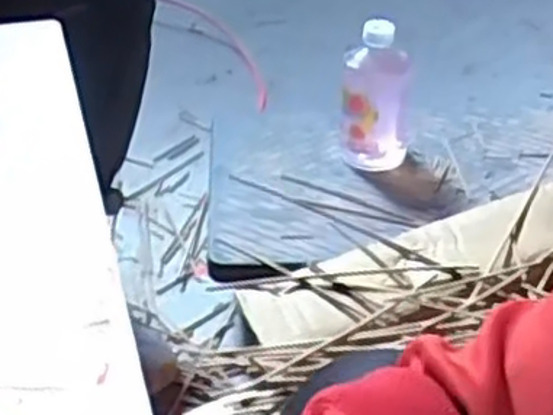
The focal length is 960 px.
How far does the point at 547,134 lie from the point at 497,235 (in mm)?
427

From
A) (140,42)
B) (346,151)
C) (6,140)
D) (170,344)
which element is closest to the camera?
(6,140)

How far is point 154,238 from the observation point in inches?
51.92

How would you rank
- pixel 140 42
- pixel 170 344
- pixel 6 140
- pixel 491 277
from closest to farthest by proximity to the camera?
1. pixel 6 140
2. pixel 491 277
3. pixel 140 42
4. pixel 170 344

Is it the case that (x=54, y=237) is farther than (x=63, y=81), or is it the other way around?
(x=63, y=81)

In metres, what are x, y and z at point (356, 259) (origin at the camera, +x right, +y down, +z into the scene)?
(0.076, 0.049, 0.908)

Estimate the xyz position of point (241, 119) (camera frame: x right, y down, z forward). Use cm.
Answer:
(-4.9, -12.6, 138.0)

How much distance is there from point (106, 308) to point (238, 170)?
714 millimetres

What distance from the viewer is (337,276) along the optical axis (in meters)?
0.90

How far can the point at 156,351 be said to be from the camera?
1.11 m

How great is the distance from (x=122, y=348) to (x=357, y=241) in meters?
0.43

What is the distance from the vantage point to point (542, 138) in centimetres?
131.3

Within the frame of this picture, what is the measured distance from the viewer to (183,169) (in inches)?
57.27

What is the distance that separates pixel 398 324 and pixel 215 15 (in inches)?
42.01

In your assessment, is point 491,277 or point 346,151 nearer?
point 491,277

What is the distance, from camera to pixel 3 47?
0.84 metres

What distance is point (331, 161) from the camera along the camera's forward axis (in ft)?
4.18

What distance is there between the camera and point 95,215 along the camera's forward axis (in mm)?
662

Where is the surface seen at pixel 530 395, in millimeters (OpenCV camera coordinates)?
(85, 63, 320)

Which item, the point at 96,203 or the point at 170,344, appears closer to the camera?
the point at 96,203

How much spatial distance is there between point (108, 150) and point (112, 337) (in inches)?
22.73

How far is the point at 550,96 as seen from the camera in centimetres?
159.2

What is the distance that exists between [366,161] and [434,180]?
9.3cm
